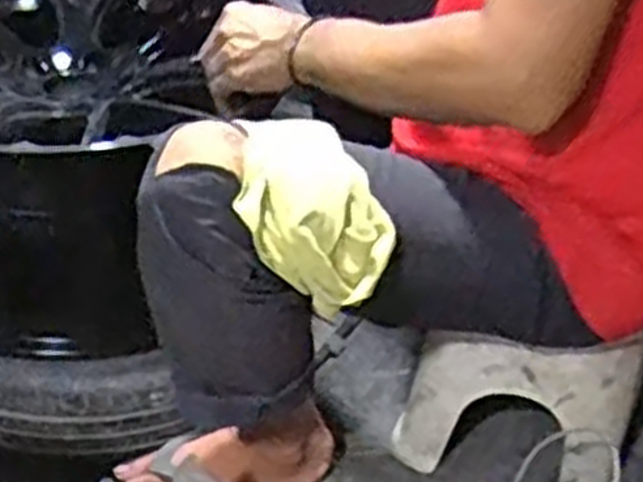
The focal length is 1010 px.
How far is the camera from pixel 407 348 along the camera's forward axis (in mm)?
1248

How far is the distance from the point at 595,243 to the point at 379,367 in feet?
1.357

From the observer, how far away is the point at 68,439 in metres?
1.043

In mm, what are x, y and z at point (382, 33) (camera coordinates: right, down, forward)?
(47, -166, 863)

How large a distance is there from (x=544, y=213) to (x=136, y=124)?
0.388m

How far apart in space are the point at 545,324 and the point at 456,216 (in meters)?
0.145

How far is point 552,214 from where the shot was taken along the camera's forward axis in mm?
884

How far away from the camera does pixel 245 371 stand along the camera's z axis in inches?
33.33

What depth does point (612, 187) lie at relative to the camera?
34.81 inches

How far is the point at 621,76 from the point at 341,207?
0.815 feet

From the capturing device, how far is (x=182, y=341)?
0.842m

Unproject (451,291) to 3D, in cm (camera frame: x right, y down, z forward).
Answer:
(11.2, 4.6, 89.6)

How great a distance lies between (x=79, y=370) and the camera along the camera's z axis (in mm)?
1045

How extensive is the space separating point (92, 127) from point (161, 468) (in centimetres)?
36.5

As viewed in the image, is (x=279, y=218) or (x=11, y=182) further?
(x=11, y=182)

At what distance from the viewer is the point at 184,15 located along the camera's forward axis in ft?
4.004

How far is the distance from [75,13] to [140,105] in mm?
256

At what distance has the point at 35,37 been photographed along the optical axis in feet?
3.857

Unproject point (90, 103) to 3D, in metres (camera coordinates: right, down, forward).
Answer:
(-0.234, -0.137, 1.030)
